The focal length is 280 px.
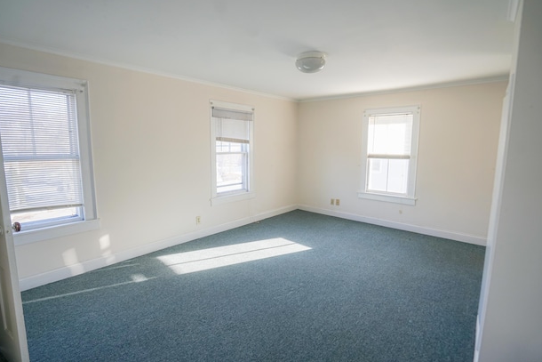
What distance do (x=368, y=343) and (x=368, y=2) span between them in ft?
7.64

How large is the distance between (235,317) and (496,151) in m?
4.00

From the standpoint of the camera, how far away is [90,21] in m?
2.04

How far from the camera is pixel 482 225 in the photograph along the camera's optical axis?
3975 millimetres

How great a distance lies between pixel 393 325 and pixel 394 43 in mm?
2375

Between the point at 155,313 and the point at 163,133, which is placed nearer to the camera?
the point at 155,313

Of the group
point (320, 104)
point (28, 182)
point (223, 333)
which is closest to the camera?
point (223, 333)

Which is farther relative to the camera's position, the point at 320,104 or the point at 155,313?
the point at 320,104

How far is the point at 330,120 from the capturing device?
5325 mm

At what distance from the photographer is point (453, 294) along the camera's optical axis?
2679 millimetres

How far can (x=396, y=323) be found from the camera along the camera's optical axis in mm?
2257

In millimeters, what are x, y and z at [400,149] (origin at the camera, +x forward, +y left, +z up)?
(4578, -2141, 515)

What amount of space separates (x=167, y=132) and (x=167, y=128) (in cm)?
5

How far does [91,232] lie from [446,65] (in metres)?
4.38

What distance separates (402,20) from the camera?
197 centimetres

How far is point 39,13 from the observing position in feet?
6.33

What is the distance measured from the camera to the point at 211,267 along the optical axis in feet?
10.6

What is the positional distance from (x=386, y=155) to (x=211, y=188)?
2.98 m

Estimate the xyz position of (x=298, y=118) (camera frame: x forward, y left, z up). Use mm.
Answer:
(5800, -569, 1307)

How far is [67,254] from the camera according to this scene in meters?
2.95

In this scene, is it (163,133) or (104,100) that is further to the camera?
(163,133)

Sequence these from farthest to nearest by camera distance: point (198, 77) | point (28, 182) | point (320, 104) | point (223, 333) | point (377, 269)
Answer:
point (320, 104), point (198, 77), point (377, 269), point (28, 182), point (223, 333)

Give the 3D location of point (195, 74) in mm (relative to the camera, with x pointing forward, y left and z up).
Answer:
(3614, 985, 1398)
